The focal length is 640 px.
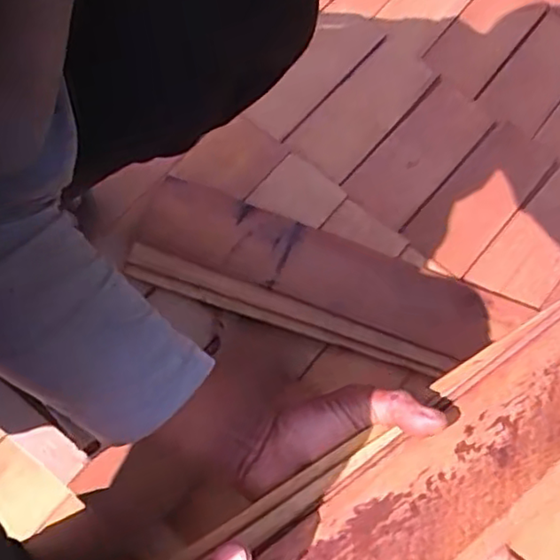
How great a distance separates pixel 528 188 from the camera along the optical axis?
73.7cm

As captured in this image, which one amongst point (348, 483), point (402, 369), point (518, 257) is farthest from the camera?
point (518, 257)

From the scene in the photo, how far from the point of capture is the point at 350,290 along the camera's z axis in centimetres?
64.9

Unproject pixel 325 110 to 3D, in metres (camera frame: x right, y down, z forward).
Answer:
(0.053, -0.195, 0.739)

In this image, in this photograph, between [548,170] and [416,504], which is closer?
[416,504]

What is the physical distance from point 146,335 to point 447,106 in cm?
52.8

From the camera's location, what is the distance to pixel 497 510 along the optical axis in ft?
1.226

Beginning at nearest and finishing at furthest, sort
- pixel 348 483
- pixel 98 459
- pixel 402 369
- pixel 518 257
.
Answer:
pixel 348 483
pixel 98 459
pixel 402 369
pixel 518 257

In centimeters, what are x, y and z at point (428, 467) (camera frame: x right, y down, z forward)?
(8.6, 10.9, 37.1)

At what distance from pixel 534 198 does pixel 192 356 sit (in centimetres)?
50.9

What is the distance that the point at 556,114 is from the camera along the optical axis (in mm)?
782

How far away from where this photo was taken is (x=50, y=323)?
36.9 centimetres

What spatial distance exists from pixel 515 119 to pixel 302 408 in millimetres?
532

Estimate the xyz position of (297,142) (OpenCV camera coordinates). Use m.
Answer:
(0.019, -0.154, 0.720)

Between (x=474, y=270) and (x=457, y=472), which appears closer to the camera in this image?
(x=457, y=472)

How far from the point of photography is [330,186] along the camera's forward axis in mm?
704

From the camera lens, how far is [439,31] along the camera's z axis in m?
0.807

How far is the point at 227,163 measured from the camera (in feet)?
2.369

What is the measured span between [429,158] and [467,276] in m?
0.147

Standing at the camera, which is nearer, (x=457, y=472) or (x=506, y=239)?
(x=457, y=472)

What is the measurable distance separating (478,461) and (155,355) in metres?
0.203

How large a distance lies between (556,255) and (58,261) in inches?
21.61

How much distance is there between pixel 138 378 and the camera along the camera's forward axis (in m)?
0.379
